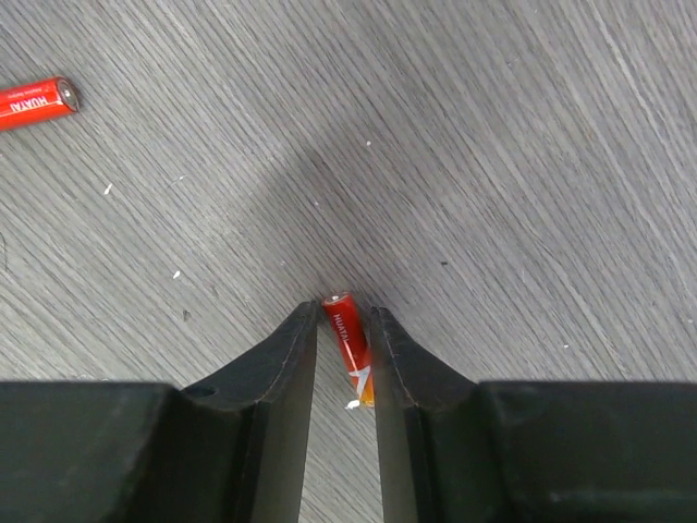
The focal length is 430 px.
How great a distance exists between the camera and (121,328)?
14.9 centimetres

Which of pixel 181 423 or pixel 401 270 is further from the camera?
pixel 401 270

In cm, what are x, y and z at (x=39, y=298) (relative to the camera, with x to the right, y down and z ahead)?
(-10.6, 1.3, 14.4)

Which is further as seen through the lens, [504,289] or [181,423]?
[504,289]

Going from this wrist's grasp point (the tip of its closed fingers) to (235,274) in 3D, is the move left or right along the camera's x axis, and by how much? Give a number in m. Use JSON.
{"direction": "left", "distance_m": 0.036}

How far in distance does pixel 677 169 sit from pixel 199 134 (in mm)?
161

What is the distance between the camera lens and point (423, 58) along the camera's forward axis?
0.131 m

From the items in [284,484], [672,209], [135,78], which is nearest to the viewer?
[284,484]

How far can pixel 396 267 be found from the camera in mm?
149

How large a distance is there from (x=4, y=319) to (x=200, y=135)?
94 mm

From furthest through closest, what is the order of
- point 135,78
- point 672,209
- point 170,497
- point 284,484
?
point 672,209, point 135,78, point 284,484, point 170,497

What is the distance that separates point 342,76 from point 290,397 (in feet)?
0.322

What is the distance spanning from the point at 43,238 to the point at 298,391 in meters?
0.108

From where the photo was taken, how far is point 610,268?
0.154 m

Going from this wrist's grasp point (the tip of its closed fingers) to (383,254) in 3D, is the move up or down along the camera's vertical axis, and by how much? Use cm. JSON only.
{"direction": "up", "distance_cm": 2.0}

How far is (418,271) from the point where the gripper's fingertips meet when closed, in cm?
3.0

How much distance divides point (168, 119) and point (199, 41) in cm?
2.5

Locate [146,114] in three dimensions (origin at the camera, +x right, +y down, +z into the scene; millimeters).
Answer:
(-63, -45, 131)

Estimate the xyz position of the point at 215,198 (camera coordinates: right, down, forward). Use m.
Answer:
(-0.044, -0.020, 0.139)

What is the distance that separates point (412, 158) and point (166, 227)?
0.084 metres

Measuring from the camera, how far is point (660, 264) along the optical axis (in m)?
0.155

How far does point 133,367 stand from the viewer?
0.153 meters

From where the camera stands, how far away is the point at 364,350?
0.149 m

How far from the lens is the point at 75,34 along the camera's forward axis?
0.124 metres

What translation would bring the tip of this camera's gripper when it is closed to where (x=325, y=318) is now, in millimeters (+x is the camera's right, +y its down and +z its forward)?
(-6, 2, 3)

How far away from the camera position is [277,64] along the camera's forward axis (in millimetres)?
129

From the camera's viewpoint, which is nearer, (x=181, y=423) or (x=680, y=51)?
(x=181, y=423)
